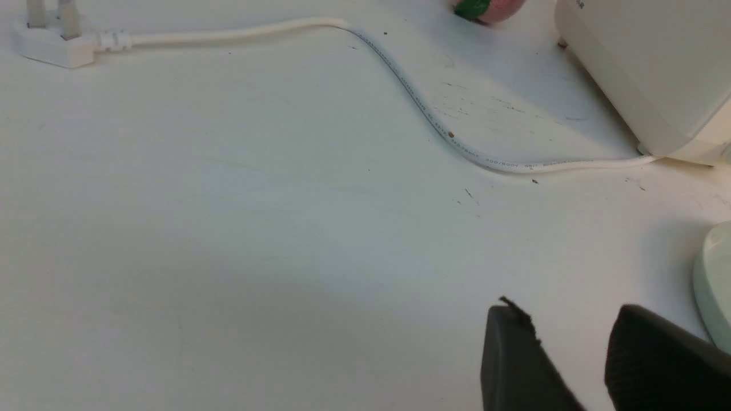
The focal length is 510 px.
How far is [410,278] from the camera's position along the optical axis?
251mm

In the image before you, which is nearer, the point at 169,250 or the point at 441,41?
the point at 169,250

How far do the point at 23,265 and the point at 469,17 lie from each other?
1.422ft

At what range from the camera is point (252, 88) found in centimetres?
31.1

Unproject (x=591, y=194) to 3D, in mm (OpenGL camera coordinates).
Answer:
(155, 12, -359)

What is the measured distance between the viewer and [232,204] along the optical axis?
0.246m

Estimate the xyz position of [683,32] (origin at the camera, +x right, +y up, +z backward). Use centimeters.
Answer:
(23.2, 13.2, -38.1)

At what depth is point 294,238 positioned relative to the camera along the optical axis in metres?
0.244

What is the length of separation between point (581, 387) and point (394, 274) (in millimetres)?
102

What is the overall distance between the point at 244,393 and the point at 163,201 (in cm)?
9.7

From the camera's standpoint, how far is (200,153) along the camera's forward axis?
261 millimetres

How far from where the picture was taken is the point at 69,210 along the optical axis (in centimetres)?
21.5

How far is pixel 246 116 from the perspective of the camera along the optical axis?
29.1 cm

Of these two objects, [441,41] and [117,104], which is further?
[441,41]

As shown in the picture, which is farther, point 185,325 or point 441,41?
point 441,41

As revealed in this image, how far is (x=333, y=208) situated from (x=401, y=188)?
4.9cm

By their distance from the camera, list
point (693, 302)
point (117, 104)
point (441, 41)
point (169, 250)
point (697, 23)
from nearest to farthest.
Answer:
point (169, 250) < point (117, 104) < point (693, 302) < point (697, 23) < point (441, 41)

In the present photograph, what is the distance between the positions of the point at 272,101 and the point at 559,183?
7.84 inches

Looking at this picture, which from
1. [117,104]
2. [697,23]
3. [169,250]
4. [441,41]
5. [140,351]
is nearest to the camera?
[140,351]

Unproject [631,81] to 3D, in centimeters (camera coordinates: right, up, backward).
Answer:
(21.4, 10.6, -42.1)

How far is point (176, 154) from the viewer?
255mm

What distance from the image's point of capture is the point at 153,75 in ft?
0.948

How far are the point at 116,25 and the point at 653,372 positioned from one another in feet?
1.084
